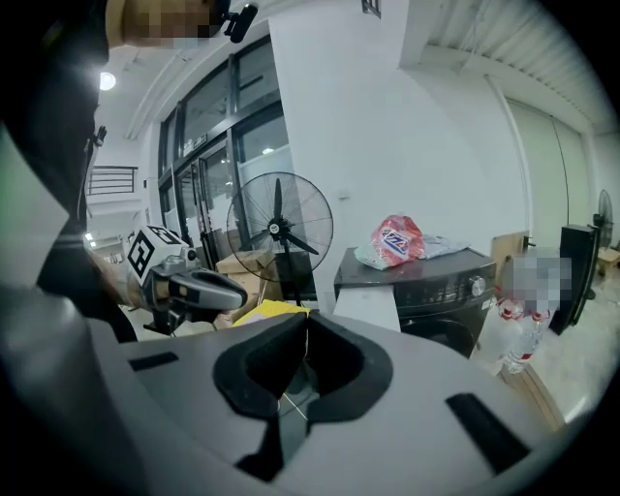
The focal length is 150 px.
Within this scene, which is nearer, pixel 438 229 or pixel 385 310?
pixel 385 310

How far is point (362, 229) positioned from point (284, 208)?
2.099 feet

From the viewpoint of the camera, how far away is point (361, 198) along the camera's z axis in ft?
3.584

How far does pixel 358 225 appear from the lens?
1146mm

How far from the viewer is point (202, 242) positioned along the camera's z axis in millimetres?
2145

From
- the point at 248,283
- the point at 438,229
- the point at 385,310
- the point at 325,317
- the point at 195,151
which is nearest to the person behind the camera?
the point at 325,317

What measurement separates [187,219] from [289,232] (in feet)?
8.207

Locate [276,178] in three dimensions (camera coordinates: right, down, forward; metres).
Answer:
(-0.231, -0.455, 0.957)

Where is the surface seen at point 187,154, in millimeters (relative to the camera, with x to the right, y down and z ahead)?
(-2100, -1536, 1832)

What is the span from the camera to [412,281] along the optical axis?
386mm

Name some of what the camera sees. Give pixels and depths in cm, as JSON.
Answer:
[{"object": "machine", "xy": [441, 282], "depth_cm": 35.1}, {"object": "drawer", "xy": [364, 311], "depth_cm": 37.0}]

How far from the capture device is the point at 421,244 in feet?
1.724

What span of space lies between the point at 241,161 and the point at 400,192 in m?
1.964

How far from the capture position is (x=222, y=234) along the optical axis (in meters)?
2.052

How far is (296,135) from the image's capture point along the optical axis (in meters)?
1.119

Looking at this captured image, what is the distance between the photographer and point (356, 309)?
1.271 ft

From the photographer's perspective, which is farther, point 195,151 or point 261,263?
point 195,151

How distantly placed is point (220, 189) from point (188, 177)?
0.958m
